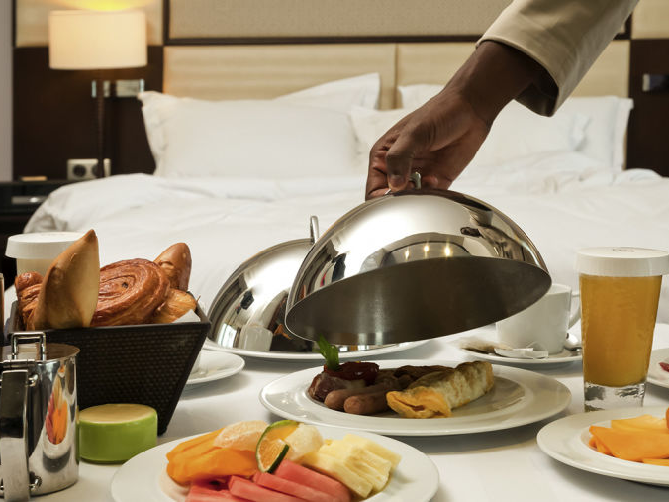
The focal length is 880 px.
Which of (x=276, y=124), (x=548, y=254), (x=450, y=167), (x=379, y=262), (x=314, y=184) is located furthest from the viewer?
(x=276, y=124)

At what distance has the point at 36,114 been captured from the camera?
4306mm

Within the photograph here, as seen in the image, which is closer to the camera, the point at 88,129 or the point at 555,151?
the point at 555,151

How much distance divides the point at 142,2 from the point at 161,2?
3.8 inches

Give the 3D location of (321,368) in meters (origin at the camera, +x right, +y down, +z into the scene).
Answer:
(-0.02, 0.14, 1.07)

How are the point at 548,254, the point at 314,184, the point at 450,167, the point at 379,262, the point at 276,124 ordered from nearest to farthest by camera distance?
the point at 379,262 < the point at 450,167 < the point at 548,254 < the point at 314,184 < the point at 276,124

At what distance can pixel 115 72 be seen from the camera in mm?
4326

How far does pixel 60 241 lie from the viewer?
3.59 ft

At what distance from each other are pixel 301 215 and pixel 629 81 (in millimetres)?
2445

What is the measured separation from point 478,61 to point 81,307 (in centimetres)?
53

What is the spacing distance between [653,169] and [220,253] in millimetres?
2866

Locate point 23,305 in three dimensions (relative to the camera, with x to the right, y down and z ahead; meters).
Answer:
(-0.30, 0.05, 0.85)

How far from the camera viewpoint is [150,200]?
3.02m

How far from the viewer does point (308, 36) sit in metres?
4.36

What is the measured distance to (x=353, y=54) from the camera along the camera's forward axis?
4.32m

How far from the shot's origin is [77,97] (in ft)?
14.1

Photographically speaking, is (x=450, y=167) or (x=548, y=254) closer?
(x=450, y=167)

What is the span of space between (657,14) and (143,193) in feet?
8.90

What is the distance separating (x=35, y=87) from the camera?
4.31m

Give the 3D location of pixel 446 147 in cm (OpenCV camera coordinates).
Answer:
(14, -13, 113)

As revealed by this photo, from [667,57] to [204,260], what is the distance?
3.04 meters

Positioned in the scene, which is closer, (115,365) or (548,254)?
(115,365)

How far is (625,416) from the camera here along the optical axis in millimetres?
844
